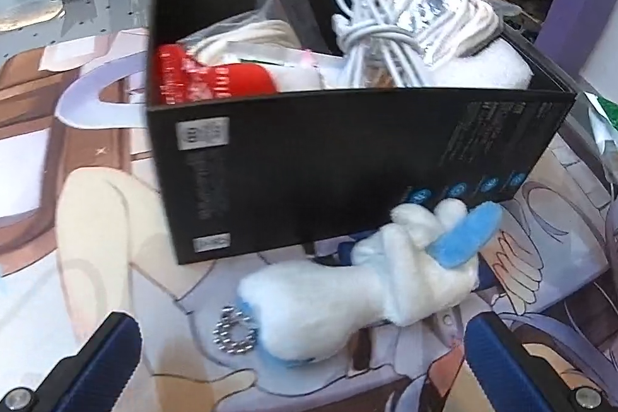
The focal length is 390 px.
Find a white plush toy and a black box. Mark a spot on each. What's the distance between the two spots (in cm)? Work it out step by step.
White plush toy: pixel (416, 268), depth ≈ 12.6 cm
Black box: pixel (255, 174), depth ≈ 11.9 cm
Gap in the image plane ≈ 6.1 cm
Depth gap = 12.6 - 11.9 = 0.7 cm
Distance = √(gap in the image plane² + depth gap²) = √(6.1² + 0.7²) = 6.1 cm
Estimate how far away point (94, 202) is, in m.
0.158
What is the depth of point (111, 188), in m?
0.165
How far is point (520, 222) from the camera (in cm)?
18.7
